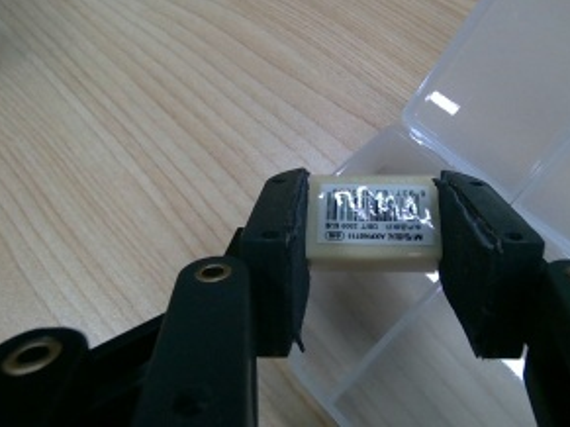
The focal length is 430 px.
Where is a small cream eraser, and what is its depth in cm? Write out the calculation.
Location: (371, 212)
Endpoints: (373, 177), (373, 269)
Span in the image = 269 - 177 = 92 px
Actual span ≈ 2.2 cm
Depth = focal length · actual span / span in the image = 430 · 2.2 / 92 = 10.3 cm
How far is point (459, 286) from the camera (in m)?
0.086
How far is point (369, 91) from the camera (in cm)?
16.7
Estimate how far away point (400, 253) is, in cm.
9.4
